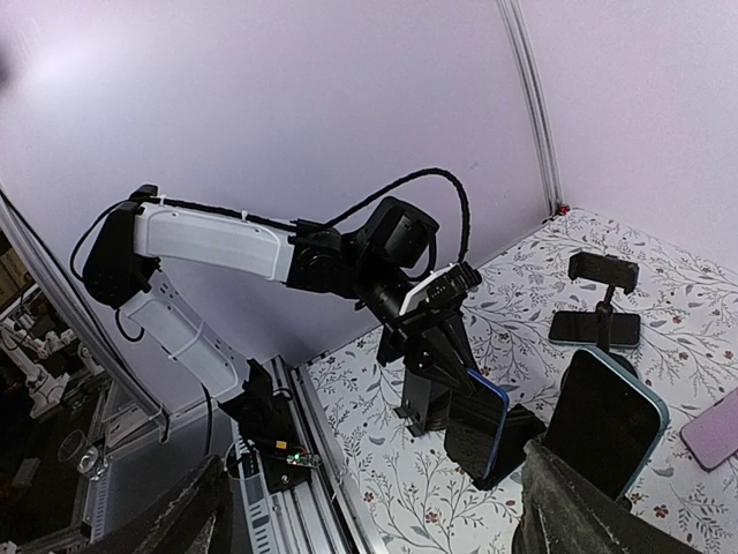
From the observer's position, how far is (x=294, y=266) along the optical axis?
413 millimetres

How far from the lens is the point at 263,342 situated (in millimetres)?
761

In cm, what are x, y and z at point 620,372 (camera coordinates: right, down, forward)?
(12.8, 5.0, 16.8)

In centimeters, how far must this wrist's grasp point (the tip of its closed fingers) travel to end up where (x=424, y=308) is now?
30.8

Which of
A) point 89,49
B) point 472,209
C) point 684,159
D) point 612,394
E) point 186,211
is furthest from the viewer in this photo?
point 472,209

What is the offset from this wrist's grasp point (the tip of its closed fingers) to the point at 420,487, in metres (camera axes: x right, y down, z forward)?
(0.062, 0.219, 0.355)

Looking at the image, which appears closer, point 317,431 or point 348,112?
point 317,431

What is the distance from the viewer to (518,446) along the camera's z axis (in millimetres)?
435

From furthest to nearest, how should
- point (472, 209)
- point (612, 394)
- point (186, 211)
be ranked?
point (472, 209) > point (186, 211) > point (612, 394)

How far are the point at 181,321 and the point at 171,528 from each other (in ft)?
1.383

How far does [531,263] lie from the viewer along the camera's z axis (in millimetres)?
732

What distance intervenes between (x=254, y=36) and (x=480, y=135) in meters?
0.482

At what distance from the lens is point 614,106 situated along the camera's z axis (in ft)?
1.925

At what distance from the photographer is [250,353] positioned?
0.762 meters

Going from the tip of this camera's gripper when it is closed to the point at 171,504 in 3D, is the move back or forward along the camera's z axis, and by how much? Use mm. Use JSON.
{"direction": "back", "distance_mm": 28}

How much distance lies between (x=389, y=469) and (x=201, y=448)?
371mm

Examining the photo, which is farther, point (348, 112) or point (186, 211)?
point (348, 112)

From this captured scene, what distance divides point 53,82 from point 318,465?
74.3 centimetres

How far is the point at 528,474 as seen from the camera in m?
0.089

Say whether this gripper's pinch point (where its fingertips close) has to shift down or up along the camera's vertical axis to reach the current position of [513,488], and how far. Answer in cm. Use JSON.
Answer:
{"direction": "down", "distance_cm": 20.2}

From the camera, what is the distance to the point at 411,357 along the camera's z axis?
0.408 m

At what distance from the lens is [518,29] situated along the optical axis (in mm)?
669

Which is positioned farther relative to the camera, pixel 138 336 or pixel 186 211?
pixel 138 336

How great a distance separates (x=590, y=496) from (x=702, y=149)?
0.672 m

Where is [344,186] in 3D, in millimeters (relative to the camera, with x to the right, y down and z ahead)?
(-48, -160, 704)

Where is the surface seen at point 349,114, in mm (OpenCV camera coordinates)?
(-36, -282, 656)

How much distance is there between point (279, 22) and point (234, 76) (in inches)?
4.68
